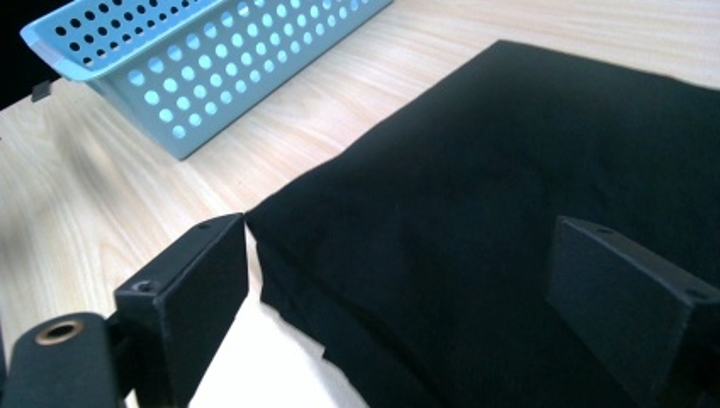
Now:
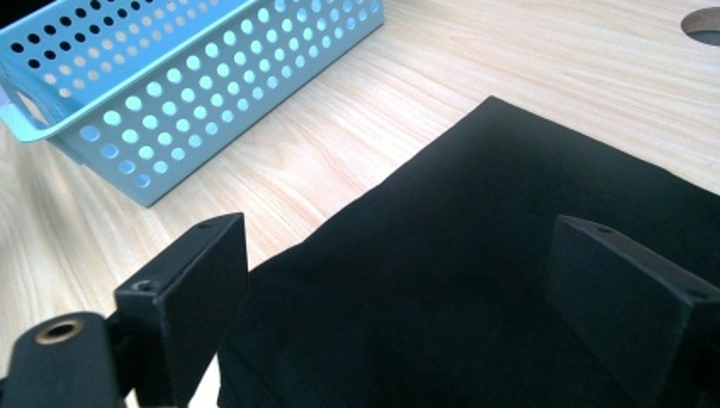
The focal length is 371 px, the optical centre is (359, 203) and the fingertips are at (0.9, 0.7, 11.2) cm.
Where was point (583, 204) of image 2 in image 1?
[592, 109]
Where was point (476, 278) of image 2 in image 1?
[499, 172]
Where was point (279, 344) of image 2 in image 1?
[318, 236]
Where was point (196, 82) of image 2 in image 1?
[212, 50]
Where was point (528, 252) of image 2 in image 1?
[545, 148]
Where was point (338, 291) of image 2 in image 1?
[369, 191]
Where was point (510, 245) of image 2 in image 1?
[527, 144]
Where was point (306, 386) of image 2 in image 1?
[346, 269]
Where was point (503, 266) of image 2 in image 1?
[522, 160]
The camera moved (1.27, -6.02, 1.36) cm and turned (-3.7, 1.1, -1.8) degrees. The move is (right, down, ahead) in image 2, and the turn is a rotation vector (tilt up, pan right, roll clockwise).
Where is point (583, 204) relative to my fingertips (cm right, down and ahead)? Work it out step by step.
Same point in image 1: (592, 109)
Lens distortion: small
Corrected for the turn = (592, 109) rotated by (3.7, -1.1, 1.8) degrees = (589, 92)
Disparity in y = 92 − 204 = -112 px
Pixels from centre = 92 − 203 = -111 px
Depth = (focal length × move down − pixels from centre × move ahead) ÷ disparity = (371 × (-6.02) − (-111) × 1.36) ÷ (-112) = (-2233.42 − (-150.96)) ÷ (-112) = -2082.46 ÷ (-112) = 18.6 cm
Right of the camera = (x − centre x) × depth ÷ focal length = (583 − 359) × 18.6 ÷ 371 = 11.2 cm
Down from the camera = (y − centre y) × depth ÷ focal length = (204 − 203) × 18.6 ÷ 371 = 0.1 cm
Offset = (right, down, depth) − fingertips = (11.2, 0.1, 18.6) − (0.9, 0.7, 11.2) = (10.3, -0.6, 7.4) cm
Between the fingers? no
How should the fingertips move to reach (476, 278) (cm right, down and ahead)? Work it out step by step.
Same point in image 1: (499, 172)
Lens distortion: small
Corrected for the turn = (499, 172) rotated by (3.7, -1.1, 1.8) degrees = (493, 152)
Disparity in y = 152 − 278 = -126 px
Pixels from centre = 152 − 203 = -51 px
Depth = (focal length × move down − pixels from centre × move ahead) ÷ disparity = (371 × (-6.02) − (-51) × 1.36) ÷ (-126) = (-2233.42 − (-69.36)) ÷ (-126) = -2164.06 ÷ (-126) = 17.2 cm
Right of the camera = (x − centre x) × depth ÷ focal length = (476 − 359) × 17.2 ÷ 371 = 5.4 cm
Down from the camera = (y − centre y) × depth ÷ focal length = (278 − 203) × 17.2 ÷ 371 = 3.5 cm
Offset = (right, down, depth) − fingertips = (5.4, 3.5, 17.2) − (0.9, 0.7, 11.2) = (4.5, 2.8, 6.0) cm
Between the fingers? no
